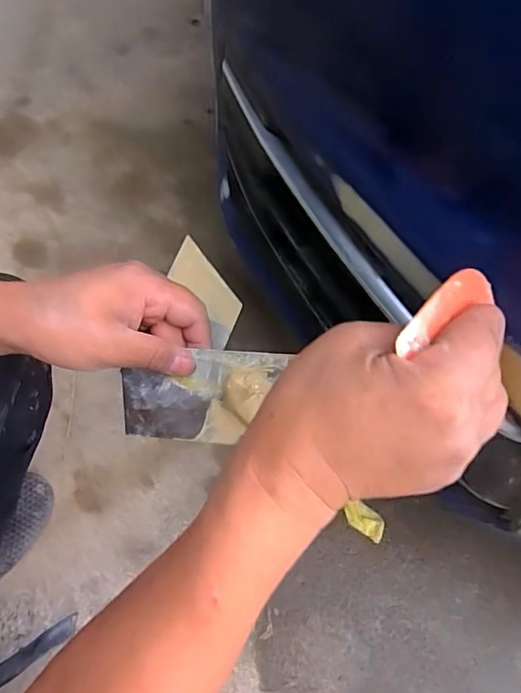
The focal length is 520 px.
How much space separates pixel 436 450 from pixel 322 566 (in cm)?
58.4

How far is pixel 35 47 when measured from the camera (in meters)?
1.12

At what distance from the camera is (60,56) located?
1116 millimetres

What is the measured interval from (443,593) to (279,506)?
0.60 meters

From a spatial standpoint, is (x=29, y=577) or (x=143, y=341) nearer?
(x=143, y=341)

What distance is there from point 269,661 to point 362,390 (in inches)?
23.67

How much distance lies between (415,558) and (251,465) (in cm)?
60.1

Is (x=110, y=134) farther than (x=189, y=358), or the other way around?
(x=110, y=134)

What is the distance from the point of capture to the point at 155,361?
352 mm

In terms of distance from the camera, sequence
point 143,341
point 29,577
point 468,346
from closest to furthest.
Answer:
point 468,346
point 143,341
point 29,577

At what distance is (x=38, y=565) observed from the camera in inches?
27.07

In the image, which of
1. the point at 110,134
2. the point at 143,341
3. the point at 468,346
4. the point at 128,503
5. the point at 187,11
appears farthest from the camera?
the point at 187,11

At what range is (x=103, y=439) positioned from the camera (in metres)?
0.80

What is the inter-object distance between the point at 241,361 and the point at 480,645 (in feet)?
1.95

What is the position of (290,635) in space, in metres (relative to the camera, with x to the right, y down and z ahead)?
(0.039, 0.400, 0.686)

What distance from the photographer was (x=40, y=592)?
2.211 ft

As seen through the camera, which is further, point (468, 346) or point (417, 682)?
point (417, 682)

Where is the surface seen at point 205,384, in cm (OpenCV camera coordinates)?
(-4.2, 3.1, 37.9)

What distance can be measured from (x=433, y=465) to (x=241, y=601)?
4.71 inches

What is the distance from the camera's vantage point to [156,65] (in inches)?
45.42

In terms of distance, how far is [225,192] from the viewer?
621 mm

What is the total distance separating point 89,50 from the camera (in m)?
1.13

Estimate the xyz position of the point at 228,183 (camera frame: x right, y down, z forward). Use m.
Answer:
(-0.040, -0.179, 0.604)
